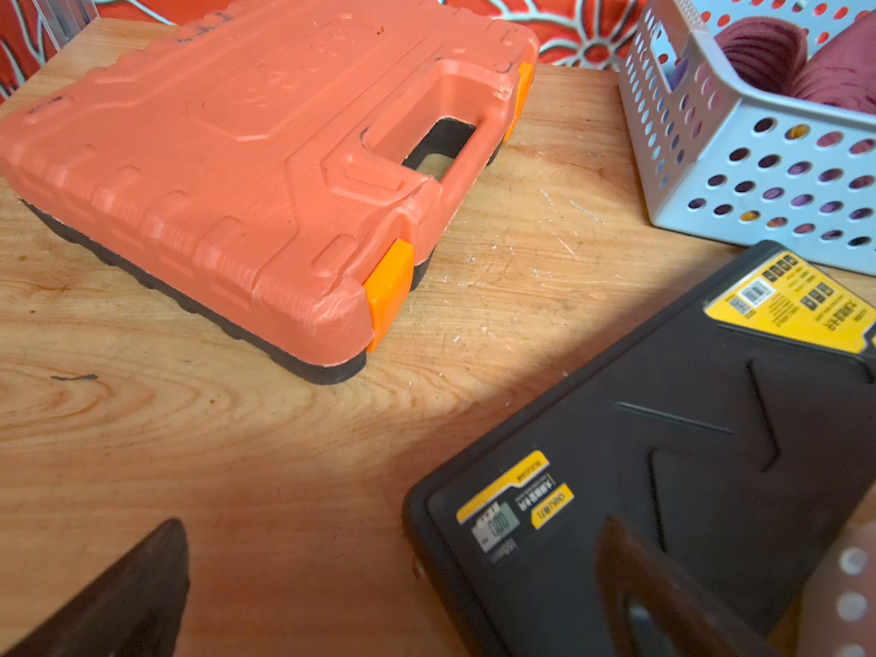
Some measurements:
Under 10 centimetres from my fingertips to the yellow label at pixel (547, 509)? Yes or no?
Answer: yes
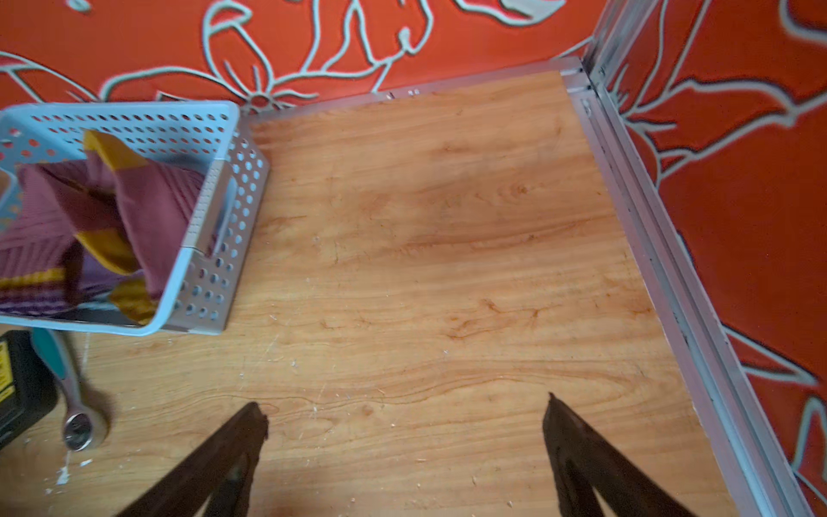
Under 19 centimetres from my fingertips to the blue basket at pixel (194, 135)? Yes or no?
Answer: no
